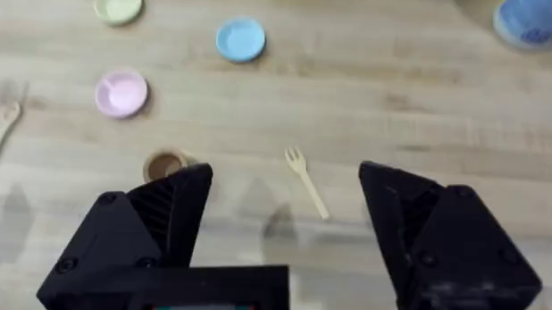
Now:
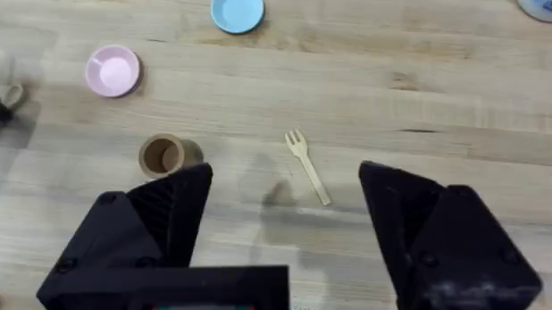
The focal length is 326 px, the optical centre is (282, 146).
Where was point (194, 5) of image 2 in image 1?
[201, 35]
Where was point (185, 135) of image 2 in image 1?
[188, 152]
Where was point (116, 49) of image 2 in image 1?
[127, 74]
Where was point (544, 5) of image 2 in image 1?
[521, 37]
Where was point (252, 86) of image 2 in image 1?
[254, 107]
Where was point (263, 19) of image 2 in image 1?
[265, 49]
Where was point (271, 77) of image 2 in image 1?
[271, 99]
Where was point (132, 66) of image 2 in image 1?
[141, 89]
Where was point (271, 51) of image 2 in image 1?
[271, 76]
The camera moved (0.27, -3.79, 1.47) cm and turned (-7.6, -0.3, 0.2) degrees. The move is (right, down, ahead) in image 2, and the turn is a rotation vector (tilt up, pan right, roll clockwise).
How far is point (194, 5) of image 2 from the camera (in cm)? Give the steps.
Same point in image 1: (201, 35)
Lens distortion: small
With the camera's turn undone = (201, 35) rotated by (7.6, 0.3, -0.2) degrees = (198, -15)
Shift in y = -15 - 5 = -20 px
Pixels from centre = -15 - 146 = -161 px
Depth = (focal length · move down - pixels from centre · move ahead) / shift = (326 · (-3.79) - (-161) · 1.47) / (-20) = (-1235.54 - (-236.67)) / (-20) = -998.87 / (-20) = 49.9 cm
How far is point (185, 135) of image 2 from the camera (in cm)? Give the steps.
Same point in image 1: (188, 152)
Lens distortion: small
With the camera's turn undone = (188, 152) rotated by (7.6, 0.3, -0.2) degrees = (189, 109)
Shift in y = 109 - 135 = -26 px
Pixels from centre = 109 - 146 = -37 px
Depth = (focal length · move down - pixels from centre · move ahead) / shift = (326 · (-3.79) - (-37) · 1.47) / (-26) = (-1235.54 - (-54.39)) / (-26) = -1181.15 / (-26) = 45.4 cm
